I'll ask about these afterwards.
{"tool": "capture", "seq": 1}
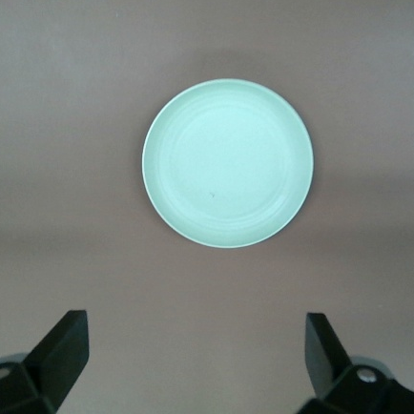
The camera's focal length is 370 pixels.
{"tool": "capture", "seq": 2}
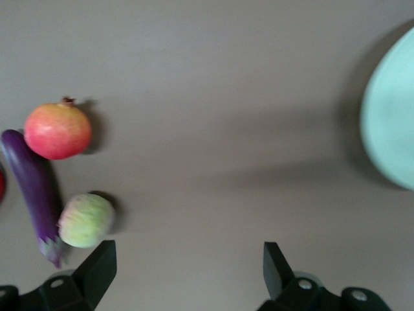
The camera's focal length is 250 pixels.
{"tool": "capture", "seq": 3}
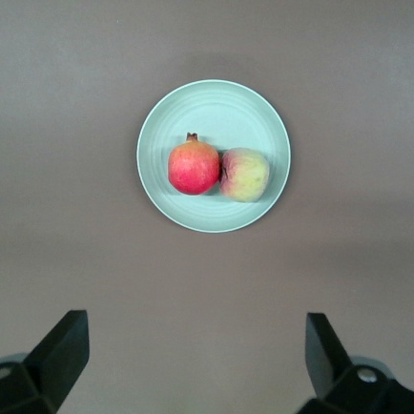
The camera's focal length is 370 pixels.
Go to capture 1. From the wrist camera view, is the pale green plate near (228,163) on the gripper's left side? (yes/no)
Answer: No.
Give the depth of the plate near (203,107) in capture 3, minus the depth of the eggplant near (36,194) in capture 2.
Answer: 17.2 centimeters.
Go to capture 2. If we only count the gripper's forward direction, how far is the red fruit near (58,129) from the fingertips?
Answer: Roughly 15.6 centimeters.
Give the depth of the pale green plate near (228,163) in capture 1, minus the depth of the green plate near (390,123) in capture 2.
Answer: 19.0 centimeters.
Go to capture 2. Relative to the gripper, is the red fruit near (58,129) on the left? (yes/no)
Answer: Yes.
